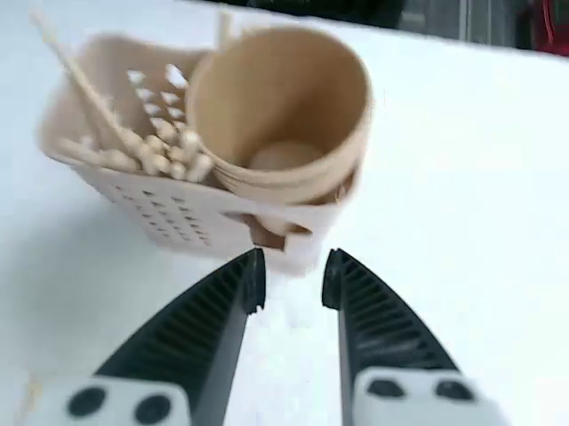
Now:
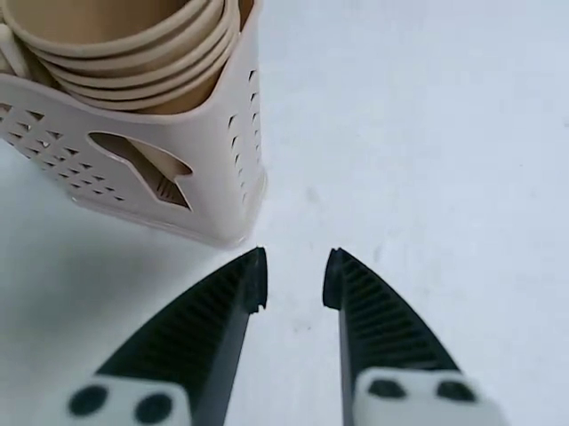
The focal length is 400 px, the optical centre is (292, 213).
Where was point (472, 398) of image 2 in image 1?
on the gripper
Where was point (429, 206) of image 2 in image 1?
[480, 265]
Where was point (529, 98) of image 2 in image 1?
out of view
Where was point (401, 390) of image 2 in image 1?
on the gripper
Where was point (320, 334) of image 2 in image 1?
hidden
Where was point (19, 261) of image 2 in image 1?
[111, 258]
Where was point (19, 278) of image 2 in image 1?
[110, 273]
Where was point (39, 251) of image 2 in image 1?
[130, 252]
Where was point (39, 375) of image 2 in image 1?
hidden
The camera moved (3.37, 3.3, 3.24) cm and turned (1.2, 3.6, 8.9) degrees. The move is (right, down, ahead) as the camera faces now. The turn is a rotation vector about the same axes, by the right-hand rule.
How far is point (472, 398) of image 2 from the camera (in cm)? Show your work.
In image 1: it moves with the camera, so can't triangulate
Depth ≈ 7.5 cm
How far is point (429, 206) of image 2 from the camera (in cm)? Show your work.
In image 1: (480, 265)
Lens distortion: small
Corrected for the turn = (480, 265) rotated by (-1.2, -3.6, -8.9) degrees = (457, 245)
Shift in y = 245 - 206 = 39 px
Pixels from centre = 245 - 213 = 32 px
Depth = (focal length · move down - pixels from centre · move ahead) / shift = (400 · 3.3 - 32 · 3.24) / 39 = (1320 - 103.68) / 39 = 1216.32 / 39 = 31.2 cm
